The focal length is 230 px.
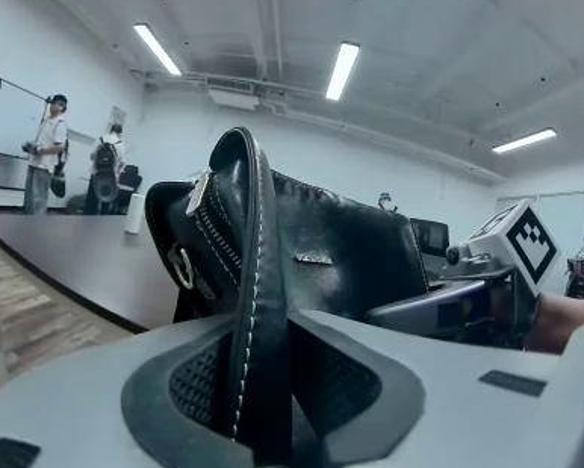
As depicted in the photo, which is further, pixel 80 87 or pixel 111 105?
pixel 111 105

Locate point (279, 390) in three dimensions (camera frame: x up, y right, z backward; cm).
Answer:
(-6.7, -0.4, -9.1)

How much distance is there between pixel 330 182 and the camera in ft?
14.37

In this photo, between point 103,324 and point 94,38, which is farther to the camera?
point 94,38

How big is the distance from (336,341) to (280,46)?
4151 mm

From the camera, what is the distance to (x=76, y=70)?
2110 millimetres

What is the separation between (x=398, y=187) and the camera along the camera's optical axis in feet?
14.57

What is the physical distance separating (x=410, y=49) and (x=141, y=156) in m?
5.49

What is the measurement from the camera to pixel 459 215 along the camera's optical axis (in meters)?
4.57

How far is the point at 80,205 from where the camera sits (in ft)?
10.26

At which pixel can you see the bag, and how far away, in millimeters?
[253,299], 97 millimeters

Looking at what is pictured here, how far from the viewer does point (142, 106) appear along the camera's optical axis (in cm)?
406.9

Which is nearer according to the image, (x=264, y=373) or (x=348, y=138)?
(x=264, y=373)

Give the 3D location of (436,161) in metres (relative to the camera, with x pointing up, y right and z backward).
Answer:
(1.469, 3.171, -4.427)

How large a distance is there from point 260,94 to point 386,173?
292.1 centimetres

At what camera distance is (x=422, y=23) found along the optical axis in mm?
1996

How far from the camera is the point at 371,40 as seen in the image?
99.40 inches

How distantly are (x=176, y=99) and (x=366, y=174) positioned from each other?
4458 mm
